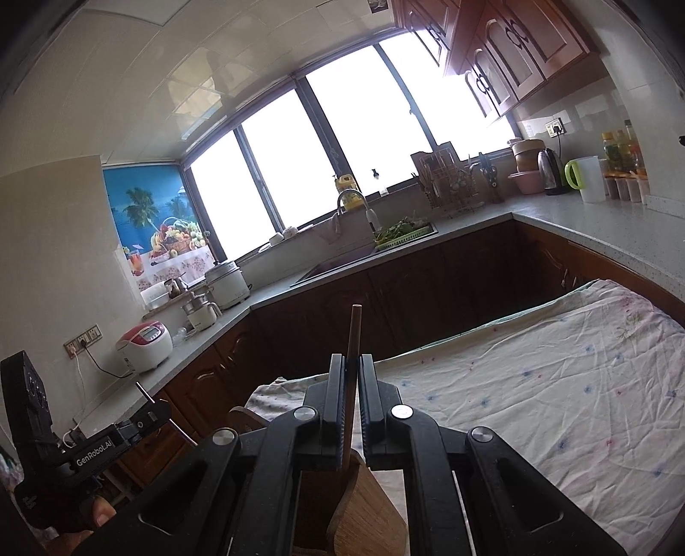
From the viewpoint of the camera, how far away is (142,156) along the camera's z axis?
1460 millimetres

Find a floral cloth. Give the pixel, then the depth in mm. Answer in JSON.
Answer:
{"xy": [535, 385], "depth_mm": 255}

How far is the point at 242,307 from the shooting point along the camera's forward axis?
1.479 metres

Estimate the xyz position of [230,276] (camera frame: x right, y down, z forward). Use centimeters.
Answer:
(-80.0, -11.4, 167.9)

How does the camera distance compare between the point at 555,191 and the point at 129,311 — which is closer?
the point at 555,191

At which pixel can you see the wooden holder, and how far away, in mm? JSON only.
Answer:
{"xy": [364, 513], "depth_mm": 117}

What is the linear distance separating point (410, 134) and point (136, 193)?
2089 millimetres

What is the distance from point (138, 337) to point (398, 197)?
1.609 meters

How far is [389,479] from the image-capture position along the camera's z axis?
23.8cm

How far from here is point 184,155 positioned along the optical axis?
1.906 meters

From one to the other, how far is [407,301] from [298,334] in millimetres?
612

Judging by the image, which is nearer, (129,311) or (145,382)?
(145,382)

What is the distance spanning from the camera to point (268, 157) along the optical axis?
6.054 ft

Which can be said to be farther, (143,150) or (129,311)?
(143,150)

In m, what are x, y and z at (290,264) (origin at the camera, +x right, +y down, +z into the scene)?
(-0.415, -0.214, 1.880)

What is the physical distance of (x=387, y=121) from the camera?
60.69 inches

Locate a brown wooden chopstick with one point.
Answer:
(354, 329)

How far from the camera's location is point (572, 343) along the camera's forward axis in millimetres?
272

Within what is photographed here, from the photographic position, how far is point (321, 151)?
68.28 inches

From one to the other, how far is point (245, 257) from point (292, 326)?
39.37 inches
